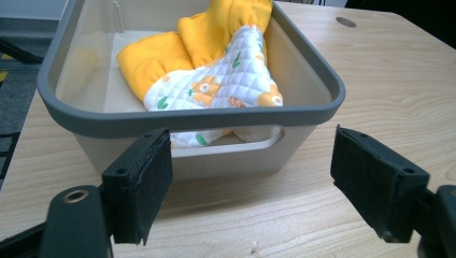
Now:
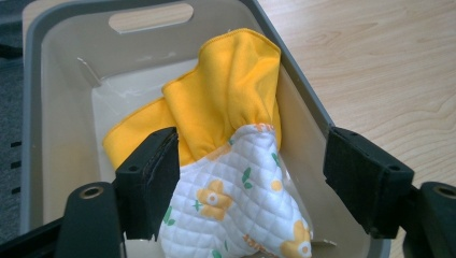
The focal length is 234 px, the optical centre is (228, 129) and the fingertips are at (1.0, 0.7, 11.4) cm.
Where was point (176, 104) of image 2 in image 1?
[187, 32]
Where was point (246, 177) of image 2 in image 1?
[235, 61]
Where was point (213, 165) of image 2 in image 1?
[209, 69]
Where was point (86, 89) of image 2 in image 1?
[111, 31]
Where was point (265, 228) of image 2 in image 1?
[247, 86]
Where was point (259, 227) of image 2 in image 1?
[242, 86]
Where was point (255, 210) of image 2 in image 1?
[240, 76]
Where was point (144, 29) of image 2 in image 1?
out of view
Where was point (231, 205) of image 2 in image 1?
[220, 90]
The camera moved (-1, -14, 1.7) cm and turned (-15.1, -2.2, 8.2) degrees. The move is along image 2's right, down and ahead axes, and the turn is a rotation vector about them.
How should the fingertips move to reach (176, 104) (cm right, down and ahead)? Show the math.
In image 1: (187, 32)
Lens distortion: small
Corrected for the turn = (187, 32) rotated by (15.1, 2.2, -8.2) degrees = (170, -42)
Parallax in y = -42 - 104 = -146 px
Pixels from centre = -42 - 129 = -171 px
Depth = (focal length * move down - pixels from centre * move ahead) / parallax = (234 * (-14) - (-171) * 1.7) / (-146) = (-3276 - (-290.7)) / (-146) = -2985.3 / (-146) = 20.4 cm
Right of the camera = (x - centre x) * depth / focal length = (176 - 228) * 20.4 / 234 = -4.5 cm
Down from the camera = (y - centre y) * depth / focal length = (104 - 129) * 20.4 / 234 = -2.2 cm
Offset = (right, down, depth) - fingertips = (-4.5, -2.2, 20.4) - (1.0, 0.7, 11.4) = (-5.5, -2.9, 9.0) cm
If I closed now, would that point be between the fingertips? no
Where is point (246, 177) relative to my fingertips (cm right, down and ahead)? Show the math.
In image 1: (235, 61)
Lens distortion: small
Corrected for the turn = (235, 61) rotated by (15.1, 2.2, -8.2) degrees = (230, -14)
Parallax in y = -14 - 177 = -191 px
Pixels from centre = -14 - 129 = -143 px
Depth = (focal length * move down - pixels from centre * move ahead) / parallax = (234 * (-14) - (-143) * 1.7) / (-191) = (-3276 - (-243.1)) / (-191) = -3032.9 / (-191) = 15.9 cm
Right of the camera = (x - centre x) * depth / focal length = (246 - 228) * 15.9 / 234 = 1.2 cm
Down from the camera = (y - centre y) * depth / focal length = (177 - 129) * 15.9 / 234 = 3.3 cm
Offset = (right, down, depth) - fingertips = (1.2, 3.3, 15.9) - (1.0, 0.7, 11.4) = (0.2, 2.6, 4.5) cm
If I closed now, would that point be between the fingertips? no
